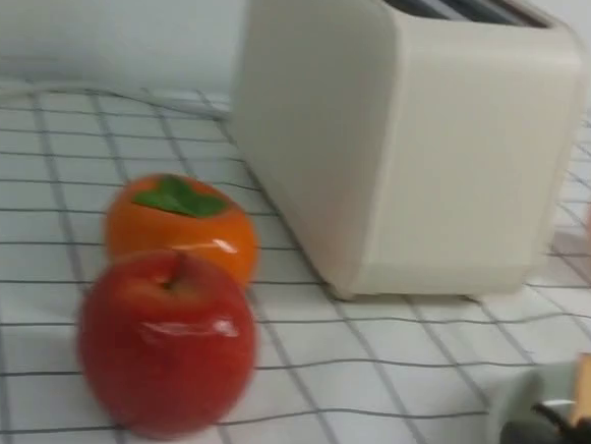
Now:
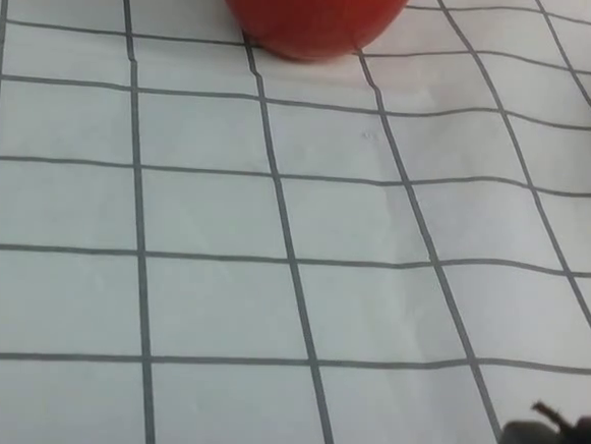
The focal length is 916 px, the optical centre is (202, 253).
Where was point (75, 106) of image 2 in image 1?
out of view
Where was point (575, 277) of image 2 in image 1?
out of view
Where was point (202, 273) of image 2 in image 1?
out of view
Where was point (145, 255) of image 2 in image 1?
out of view
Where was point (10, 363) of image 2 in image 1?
out of view
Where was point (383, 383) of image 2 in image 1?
out of view
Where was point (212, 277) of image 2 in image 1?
out of view
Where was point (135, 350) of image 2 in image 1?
out of view
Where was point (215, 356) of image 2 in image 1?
out of view
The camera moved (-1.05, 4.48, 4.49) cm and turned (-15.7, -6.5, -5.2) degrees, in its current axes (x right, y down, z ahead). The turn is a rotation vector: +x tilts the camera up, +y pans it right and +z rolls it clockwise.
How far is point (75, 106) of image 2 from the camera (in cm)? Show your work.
In image 1: out of view, so can't triangulate
Depth ≈ 31.0 cm
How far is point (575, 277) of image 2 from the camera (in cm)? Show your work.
In image 1: out of view, so can't triangulate
Depth ≈ 29.4 cm
